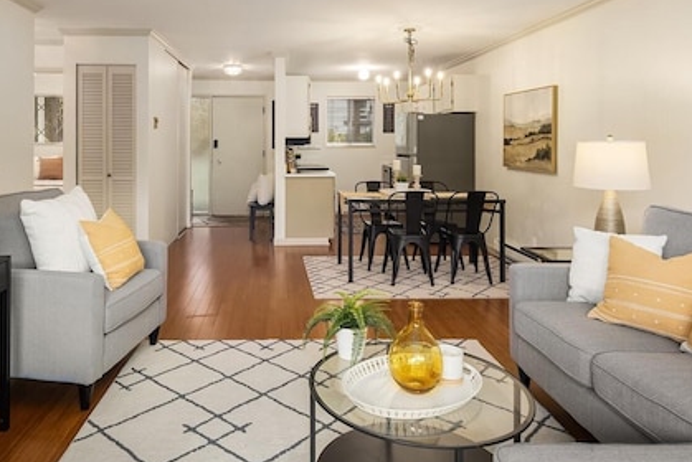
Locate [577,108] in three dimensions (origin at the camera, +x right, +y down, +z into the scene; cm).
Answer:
(202, -107, 556)

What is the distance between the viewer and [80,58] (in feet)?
21.9

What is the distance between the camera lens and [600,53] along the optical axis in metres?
5.15

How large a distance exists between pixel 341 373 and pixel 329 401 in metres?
0.23

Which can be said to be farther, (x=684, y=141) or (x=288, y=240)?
(x=288, y=240)

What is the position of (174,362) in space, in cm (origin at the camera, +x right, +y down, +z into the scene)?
(-99, 76, 351)

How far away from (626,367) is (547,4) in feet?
13.2

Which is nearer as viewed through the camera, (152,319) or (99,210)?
(152,319)

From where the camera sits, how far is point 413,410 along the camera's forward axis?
178 centimetres

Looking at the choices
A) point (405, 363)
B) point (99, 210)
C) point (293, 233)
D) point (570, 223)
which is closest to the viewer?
point (405, 363)

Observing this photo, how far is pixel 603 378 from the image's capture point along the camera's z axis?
2240mm

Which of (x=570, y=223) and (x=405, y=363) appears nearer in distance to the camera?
(x=405, y=363)

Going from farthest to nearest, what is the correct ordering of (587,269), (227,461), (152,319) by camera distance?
(152,319)
(587,269)
(227,461)

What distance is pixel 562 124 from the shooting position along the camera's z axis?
5875 mm

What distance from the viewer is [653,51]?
4413 mm

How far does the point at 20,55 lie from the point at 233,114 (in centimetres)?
627

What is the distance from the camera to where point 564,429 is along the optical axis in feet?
8.78

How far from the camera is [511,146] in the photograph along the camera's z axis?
23.0 feet

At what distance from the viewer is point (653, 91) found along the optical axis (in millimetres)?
4414

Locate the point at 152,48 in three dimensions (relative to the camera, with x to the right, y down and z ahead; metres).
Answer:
(-2.12, -1.99, 6.83)

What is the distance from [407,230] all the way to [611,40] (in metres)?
2.26

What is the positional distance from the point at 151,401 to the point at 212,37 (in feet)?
16.3

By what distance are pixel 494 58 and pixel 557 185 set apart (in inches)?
85.5
